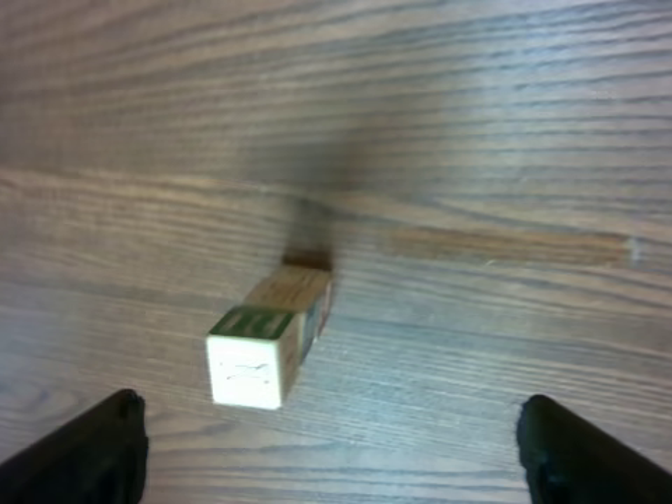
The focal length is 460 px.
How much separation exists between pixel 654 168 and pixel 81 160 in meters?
0.304

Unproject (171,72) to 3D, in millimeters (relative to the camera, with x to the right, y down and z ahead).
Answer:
(-87, -95, 240)

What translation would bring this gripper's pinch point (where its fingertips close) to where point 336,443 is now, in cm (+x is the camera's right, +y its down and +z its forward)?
(-0.1, 8.8, 19.6)

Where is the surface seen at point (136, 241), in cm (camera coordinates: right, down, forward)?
(-12.0, -0.6, 27.5)

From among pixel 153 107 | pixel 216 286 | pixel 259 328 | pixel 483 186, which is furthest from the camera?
pixel 216 286

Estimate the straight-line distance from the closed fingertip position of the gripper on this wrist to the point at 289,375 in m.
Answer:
0.098

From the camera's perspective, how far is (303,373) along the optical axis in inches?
11.02

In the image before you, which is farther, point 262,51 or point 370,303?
point 370,303

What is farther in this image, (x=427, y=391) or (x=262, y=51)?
(x=427, y=391)

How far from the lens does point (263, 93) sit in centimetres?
23.4

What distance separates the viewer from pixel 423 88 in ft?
0.717

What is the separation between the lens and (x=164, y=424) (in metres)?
0.315

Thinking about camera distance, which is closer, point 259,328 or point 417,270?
point 259,328

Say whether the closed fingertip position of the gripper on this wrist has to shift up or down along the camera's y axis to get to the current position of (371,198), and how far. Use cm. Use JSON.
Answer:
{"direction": "up", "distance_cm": 6.3}

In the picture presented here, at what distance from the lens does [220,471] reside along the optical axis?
1.040 ft

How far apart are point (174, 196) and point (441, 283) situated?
0.159 meters

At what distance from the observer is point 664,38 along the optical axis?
7.62 inches

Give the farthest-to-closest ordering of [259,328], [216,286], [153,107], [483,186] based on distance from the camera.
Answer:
[216,286] > [153,107] > [483,186] > [259,328]

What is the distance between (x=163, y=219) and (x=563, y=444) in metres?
0.241

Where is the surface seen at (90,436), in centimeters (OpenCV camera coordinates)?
(-4.0, 3.0, 7.5)

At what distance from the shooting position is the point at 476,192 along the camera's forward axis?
228 mm

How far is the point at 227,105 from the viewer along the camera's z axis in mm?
240

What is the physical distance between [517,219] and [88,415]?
8.11 inches

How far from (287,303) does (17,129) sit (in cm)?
20.1

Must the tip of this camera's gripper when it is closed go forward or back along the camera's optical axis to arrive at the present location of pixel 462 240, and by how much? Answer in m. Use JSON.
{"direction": "forward", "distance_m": 0.142}

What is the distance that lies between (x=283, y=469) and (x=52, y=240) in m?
0.211

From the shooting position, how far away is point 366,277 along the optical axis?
25.4 cm
